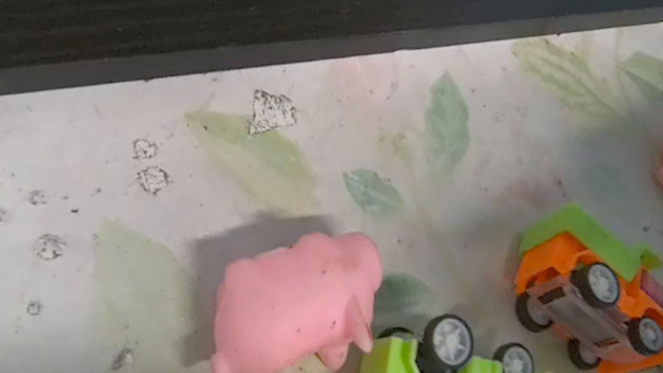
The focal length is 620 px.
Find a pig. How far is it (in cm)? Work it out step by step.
Pixel: (300, 294)
Endpoints: (215, 313), (375, 294)
Apparent size = √((375 − 215)² + (313 − 294)²) = 161 px
True size ≈ 3.9 cm
Distance from the camera = focal length × true size ÷ apparent size = 620 × 3.9 ÷ 161 = 15.0 cm
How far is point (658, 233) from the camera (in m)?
0.23
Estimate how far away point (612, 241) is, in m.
0.19
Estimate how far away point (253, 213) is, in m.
0.17
